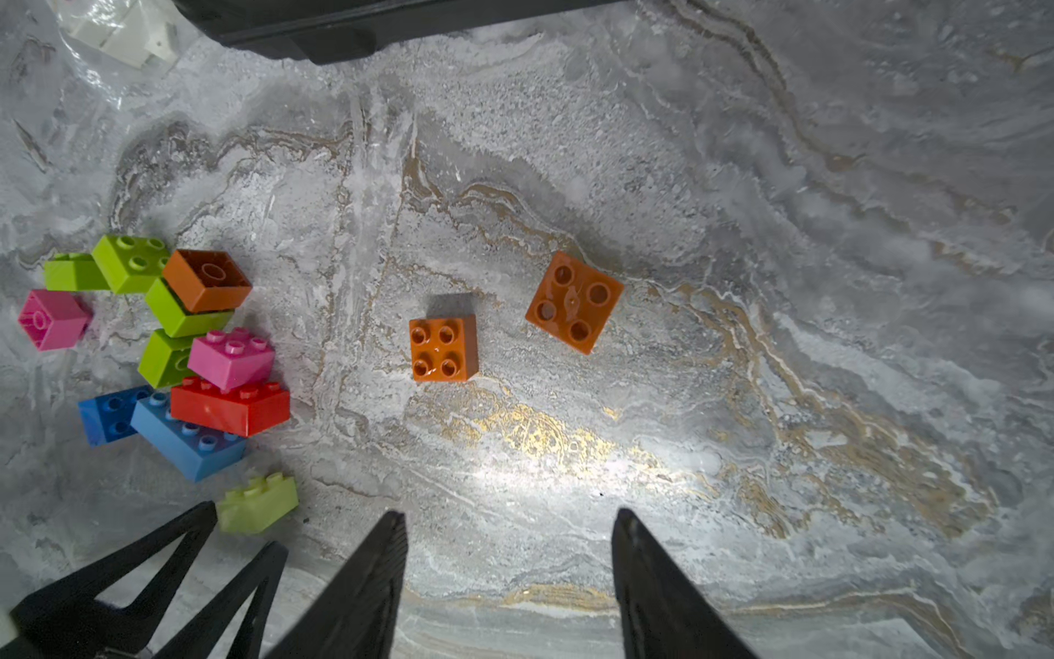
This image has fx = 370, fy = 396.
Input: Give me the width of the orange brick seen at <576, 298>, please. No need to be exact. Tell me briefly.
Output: My estimate is 3 cm.
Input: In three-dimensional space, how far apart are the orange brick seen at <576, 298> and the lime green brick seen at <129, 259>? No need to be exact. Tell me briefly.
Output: I get 29 cm.
